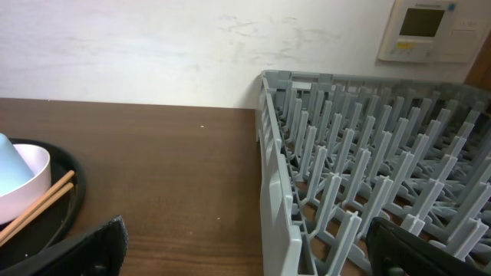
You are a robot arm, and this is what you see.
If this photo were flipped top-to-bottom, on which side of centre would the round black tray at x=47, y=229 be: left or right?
left
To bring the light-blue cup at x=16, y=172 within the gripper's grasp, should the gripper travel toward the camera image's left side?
yes
